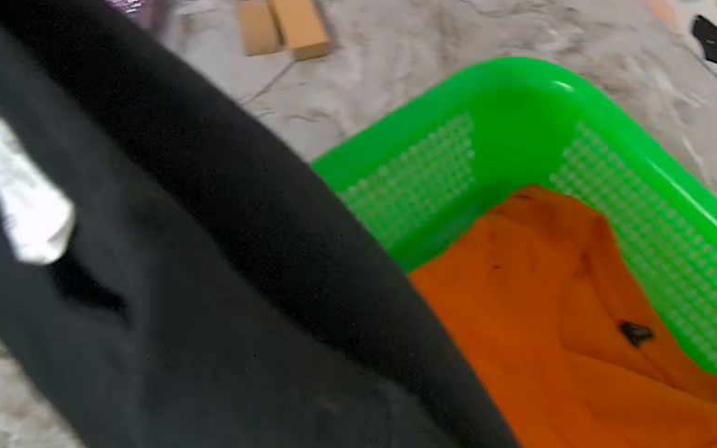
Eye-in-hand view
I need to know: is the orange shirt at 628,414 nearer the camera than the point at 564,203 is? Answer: Yep
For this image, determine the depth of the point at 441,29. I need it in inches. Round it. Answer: 21 inches
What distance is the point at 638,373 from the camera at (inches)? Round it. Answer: 14 inches
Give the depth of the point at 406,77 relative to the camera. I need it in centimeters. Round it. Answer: 51 centimeters
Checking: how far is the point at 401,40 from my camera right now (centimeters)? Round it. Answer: 52 centimeters
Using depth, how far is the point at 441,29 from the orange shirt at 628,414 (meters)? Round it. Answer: 0.33 meters
